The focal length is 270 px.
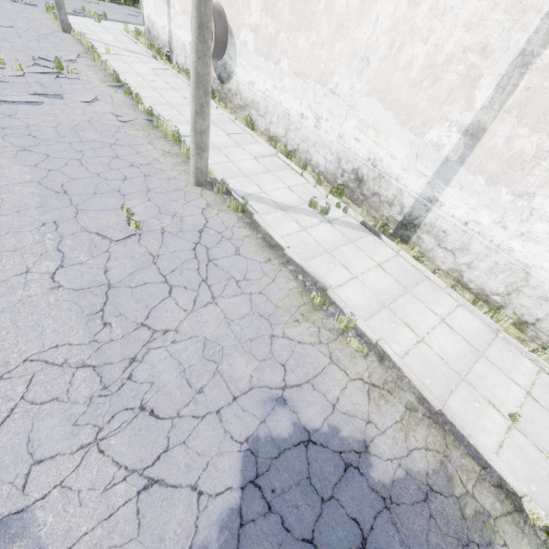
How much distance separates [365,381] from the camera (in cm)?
501

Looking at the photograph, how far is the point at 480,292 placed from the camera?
23.7ft

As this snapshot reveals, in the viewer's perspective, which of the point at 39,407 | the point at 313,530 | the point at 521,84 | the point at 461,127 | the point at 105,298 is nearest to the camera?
the point at 313,530

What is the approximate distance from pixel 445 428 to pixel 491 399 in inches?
55.0

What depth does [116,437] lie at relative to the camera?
367cm

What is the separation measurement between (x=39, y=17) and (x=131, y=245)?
21832mm

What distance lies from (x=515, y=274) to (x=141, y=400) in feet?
27.1

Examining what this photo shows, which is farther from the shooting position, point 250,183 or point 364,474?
point 250,183

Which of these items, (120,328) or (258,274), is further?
(258,274)

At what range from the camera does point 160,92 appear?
1267 cm

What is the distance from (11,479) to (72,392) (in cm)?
102

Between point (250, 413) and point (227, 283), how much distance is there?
2.62m

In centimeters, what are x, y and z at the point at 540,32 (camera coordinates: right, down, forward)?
(488, -444, 503)

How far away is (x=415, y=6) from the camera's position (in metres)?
6.34

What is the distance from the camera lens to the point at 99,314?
4.79 m

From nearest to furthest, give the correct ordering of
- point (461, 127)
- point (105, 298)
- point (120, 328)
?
point (120, 328)
point (105, 298)
point (461, 127)

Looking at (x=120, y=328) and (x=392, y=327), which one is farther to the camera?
(x=392, y=327)

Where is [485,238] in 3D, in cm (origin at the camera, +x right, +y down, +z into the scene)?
(518, -90, 675)

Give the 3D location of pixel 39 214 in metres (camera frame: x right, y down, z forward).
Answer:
(-5.19, -1.34, 6.07)

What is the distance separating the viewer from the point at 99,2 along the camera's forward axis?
2452cm

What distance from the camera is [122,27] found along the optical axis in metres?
19.8

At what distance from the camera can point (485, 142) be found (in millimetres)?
6148

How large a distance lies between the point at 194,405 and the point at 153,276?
8.91 ft
